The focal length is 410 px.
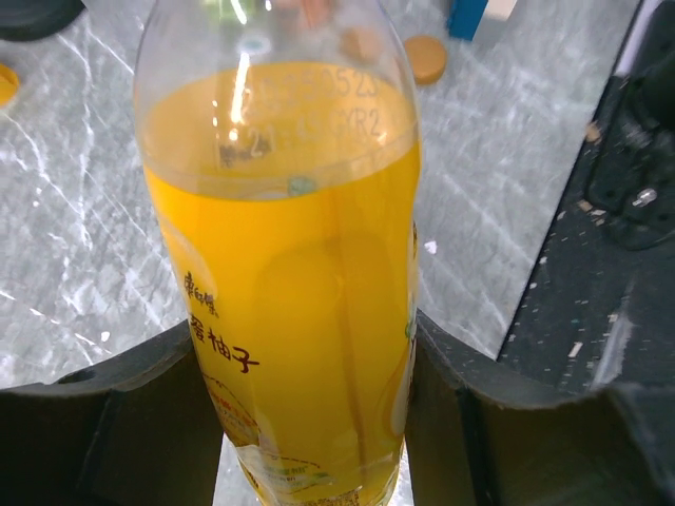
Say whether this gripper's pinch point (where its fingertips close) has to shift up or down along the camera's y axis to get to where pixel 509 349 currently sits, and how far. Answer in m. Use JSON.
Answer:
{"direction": "down", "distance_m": 0.048}

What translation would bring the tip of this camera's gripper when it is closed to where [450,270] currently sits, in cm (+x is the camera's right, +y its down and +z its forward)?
(8.9, -0.7, 15.0)

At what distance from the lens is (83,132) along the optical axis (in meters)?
0.331

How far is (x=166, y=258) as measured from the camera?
1.001 feet

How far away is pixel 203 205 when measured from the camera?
0.202 ft

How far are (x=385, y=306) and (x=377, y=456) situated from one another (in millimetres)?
50

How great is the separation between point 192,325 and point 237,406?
19 millimetres

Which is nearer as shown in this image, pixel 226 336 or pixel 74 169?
pixel 226 336

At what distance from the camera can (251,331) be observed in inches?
2.82

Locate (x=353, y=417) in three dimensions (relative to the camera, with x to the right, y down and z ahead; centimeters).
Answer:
(0.4, 3.5, 8.9)

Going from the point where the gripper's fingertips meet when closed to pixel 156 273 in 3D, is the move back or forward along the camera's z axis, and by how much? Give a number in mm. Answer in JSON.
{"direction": "forward", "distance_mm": 154}

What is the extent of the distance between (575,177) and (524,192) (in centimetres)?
4.1

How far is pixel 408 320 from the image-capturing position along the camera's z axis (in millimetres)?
91

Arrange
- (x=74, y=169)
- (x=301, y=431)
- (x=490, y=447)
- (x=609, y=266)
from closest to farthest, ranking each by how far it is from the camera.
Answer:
(x=490, y=447) < (x=301, y=431) < (x=609, y=266) < (x=74, y=169)

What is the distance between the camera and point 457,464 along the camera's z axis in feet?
0.236

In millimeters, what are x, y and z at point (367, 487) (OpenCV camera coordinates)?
(9, 64, 113)

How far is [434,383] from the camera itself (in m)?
0.088

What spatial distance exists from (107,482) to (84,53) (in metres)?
0.393

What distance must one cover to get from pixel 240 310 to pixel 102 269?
28.3 centimetres

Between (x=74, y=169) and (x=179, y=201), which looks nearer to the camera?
(x=179, y=201)

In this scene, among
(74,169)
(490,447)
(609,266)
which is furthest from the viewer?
(74,169)

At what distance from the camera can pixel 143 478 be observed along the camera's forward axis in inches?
2.91

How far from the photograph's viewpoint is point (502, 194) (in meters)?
0.312

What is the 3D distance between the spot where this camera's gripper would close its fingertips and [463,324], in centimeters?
17.4

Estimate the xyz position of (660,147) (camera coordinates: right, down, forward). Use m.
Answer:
(0.243, -0.081, 0.305)

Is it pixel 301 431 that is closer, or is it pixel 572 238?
pixel 301 431

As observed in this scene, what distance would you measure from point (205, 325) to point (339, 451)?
0.044m
